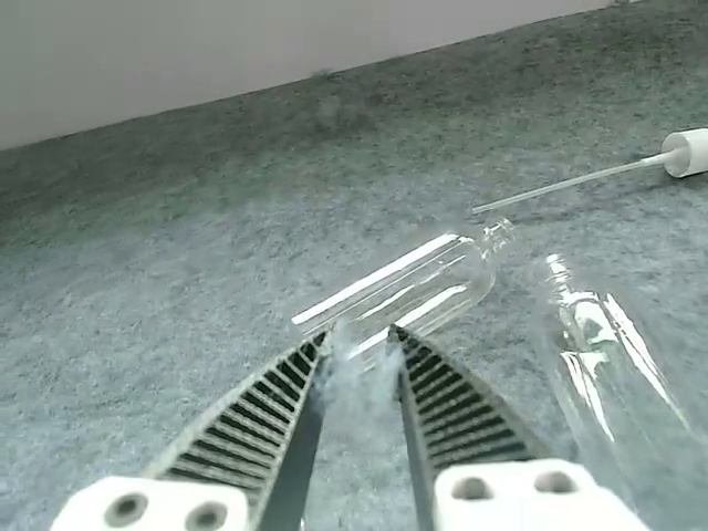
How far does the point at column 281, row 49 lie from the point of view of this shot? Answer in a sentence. Its depth is about 42.3 cm.
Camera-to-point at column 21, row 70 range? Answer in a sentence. I'd estimate 42.6 cm.
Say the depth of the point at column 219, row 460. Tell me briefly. Looks like 8.8 cm.
